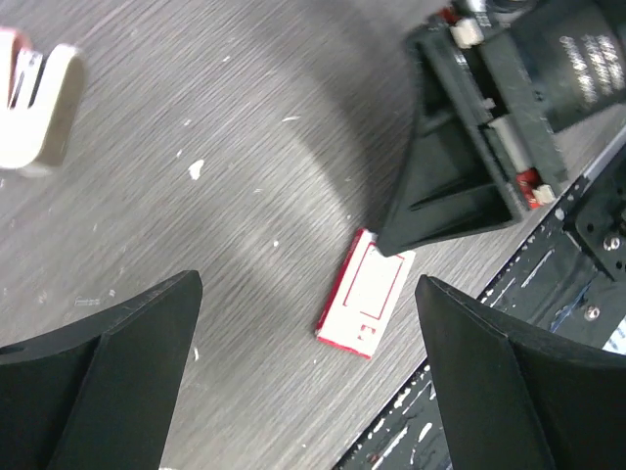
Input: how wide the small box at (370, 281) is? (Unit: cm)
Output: 4.1 centimetres.
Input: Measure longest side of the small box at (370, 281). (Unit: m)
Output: 0.063 metres.
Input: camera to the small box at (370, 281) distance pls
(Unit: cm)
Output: 23.8 centimetres.
